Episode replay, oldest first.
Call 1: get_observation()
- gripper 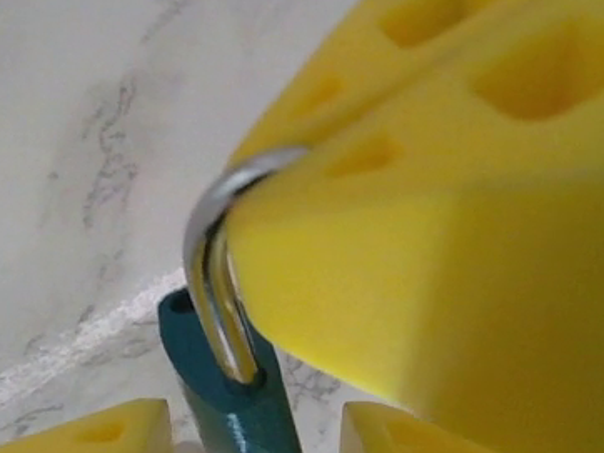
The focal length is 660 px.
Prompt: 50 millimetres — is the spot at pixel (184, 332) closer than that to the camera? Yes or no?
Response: No.

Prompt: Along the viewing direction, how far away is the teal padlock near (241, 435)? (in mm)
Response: 83

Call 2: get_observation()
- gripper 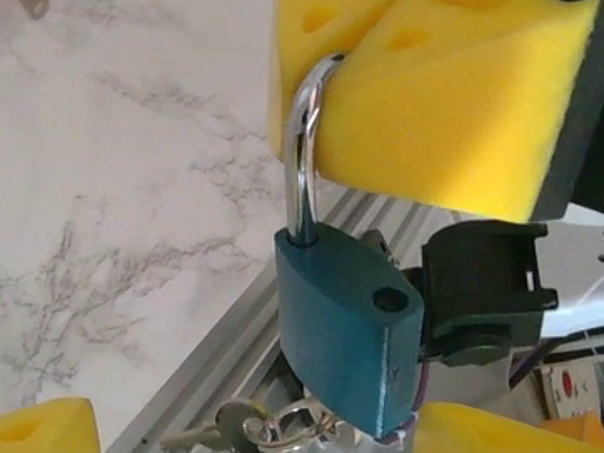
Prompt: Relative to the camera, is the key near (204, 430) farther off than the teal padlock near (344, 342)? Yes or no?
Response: Yes.

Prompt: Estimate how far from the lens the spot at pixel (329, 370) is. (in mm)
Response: 96

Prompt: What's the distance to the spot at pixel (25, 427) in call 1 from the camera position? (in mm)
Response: 177

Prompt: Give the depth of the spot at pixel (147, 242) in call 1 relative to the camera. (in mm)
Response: 192

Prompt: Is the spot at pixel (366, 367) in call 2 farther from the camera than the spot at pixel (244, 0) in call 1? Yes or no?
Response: No.

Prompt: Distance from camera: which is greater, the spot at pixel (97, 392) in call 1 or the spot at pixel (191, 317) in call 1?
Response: spot at pixel (97, 392) in call 1

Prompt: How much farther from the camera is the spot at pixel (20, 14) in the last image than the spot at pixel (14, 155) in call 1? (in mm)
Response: 158

